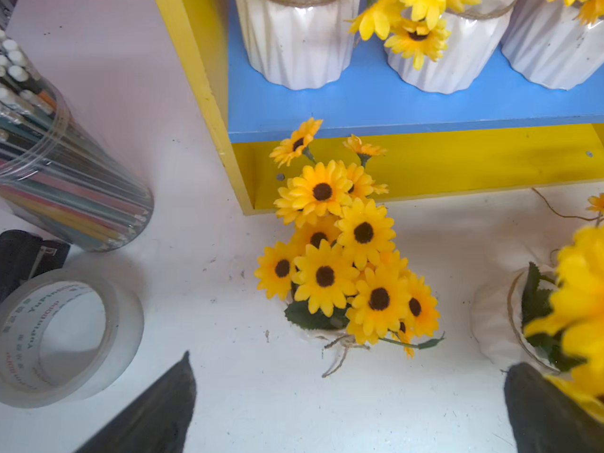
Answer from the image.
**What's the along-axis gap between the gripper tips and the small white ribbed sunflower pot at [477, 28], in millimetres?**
185 millimetres

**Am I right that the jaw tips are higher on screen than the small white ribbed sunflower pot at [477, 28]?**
no

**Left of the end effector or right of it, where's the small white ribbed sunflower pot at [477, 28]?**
right

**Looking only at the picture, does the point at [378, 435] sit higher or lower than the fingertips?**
lower

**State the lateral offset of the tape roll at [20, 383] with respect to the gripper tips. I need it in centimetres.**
left: 25.6 centimetres

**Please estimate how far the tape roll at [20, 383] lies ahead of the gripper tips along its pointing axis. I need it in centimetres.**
9.8 centimetres

